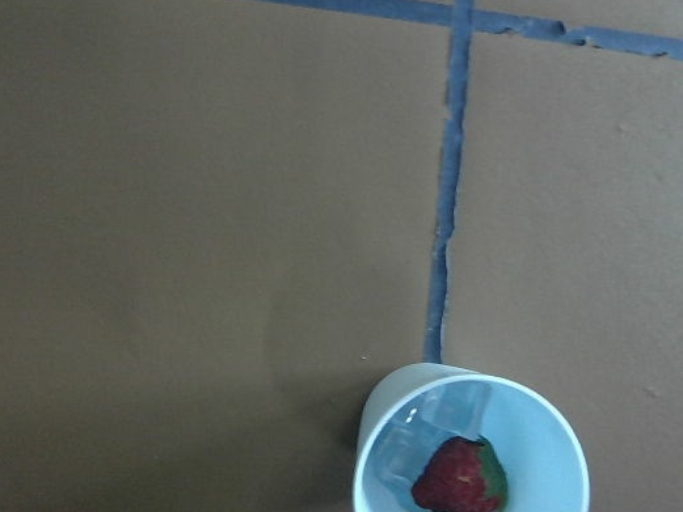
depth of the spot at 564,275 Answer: 0.281 m
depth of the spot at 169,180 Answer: 0.273 m
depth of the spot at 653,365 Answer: 0.283 m
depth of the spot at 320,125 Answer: 0.276 m
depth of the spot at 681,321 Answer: 0.284 m
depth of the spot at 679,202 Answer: 0.284 m
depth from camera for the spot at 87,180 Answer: 0.271 m
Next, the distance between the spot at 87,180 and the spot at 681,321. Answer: 0.281 m
